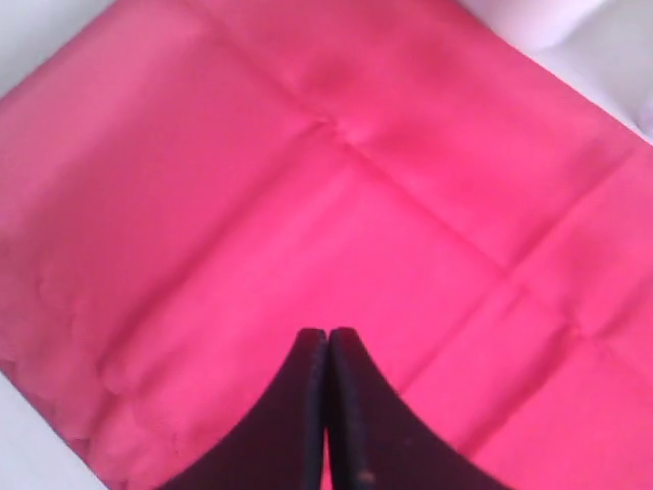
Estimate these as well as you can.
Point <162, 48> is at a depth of thirty-eight centimetres.
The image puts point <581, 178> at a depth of thirty-five centimetres.
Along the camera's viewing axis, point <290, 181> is thirty-six centimetres out.
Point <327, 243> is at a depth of thirty-five centimetres.
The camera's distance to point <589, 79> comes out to thirty-seven centimetres.
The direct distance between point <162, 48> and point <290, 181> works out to fourteen centimetres.
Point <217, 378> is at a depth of thirty-three centimetres.
